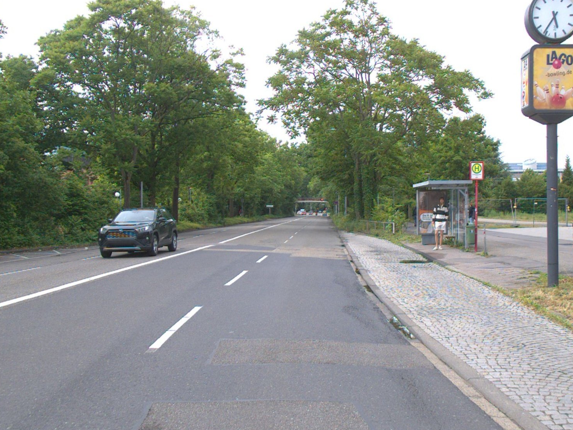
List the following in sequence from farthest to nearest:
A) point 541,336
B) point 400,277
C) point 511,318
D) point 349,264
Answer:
point 349,264, point 400,277, point 511,318, point 541,336

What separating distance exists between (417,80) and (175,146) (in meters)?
19.0

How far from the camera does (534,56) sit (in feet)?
37.5

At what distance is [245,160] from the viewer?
7116cm

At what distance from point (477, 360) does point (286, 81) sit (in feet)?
134

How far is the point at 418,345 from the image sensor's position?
771 centimetres

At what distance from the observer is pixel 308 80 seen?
5101 cm

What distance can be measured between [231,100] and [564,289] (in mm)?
31608

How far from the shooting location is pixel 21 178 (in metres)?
26.6

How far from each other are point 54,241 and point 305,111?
93.0 ft

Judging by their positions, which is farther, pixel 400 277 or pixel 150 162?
pixel 150 162

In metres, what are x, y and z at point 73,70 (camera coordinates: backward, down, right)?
(-37.16, -8.16, -12.58)

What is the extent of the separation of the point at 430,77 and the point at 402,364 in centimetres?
4140

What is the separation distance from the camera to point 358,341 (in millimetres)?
7652

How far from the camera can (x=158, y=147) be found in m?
45.7

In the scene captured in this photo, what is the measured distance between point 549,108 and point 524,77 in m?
1.18

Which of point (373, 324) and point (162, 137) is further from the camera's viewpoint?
point (162, 137)

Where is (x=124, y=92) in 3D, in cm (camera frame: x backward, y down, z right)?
(-4304, -800, -1108)

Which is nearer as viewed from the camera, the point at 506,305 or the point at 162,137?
the point at 506,305

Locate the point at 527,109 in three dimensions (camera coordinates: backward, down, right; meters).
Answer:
(-11.62, -1.89, 4.53)

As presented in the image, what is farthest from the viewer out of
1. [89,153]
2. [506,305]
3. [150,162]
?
[150,162]

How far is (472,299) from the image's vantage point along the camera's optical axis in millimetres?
11003

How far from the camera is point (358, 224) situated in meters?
45.4
